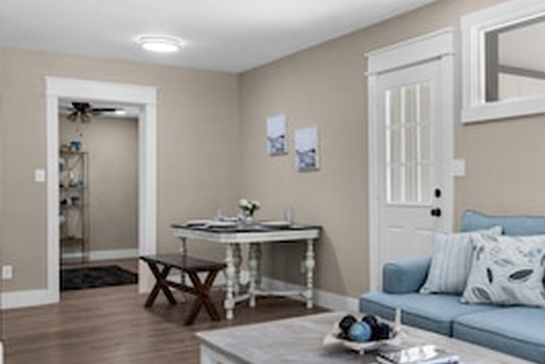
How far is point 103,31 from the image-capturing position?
570cm

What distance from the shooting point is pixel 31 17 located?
17.5 feet

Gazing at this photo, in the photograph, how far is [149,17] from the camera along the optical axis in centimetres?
518

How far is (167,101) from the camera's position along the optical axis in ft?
23.4

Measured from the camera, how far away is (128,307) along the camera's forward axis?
6.10 m

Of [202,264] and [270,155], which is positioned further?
[270,155]

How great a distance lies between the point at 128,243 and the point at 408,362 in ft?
29.8

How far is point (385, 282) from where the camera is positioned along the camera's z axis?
3533mm

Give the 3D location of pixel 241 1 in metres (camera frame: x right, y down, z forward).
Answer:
(-0.19, -1.30, 4.60)

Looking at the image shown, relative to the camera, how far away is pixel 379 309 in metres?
3.33

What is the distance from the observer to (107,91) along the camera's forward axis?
6.82 m

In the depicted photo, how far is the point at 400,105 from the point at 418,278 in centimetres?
166

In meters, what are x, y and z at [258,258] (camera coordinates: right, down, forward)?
(-0.10, 0.78, 6.62)

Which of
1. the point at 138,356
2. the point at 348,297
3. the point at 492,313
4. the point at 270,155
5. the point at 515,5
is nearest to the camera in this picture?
the point at 492,313

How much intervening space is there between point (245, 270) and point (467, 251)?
335cm

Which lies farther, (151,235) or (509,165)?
(151,235)

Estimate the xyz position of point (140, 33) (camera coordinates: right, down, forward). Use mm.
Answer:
(-1073, -1280, 5724)

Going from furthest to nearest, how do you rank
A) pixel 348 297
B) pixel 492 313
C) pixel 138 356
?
pixel 348 297, pixel 138 356, pixel 492 313

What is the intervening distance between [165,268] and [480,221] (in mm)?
3233

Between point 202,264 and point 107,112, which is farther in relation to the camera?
point 107,112

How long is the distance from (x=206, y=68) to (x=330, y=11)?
109 inches

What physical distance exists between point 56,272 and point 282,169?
7.62 feet

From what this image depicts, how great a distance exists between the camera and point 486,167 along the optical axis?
12.6 feet
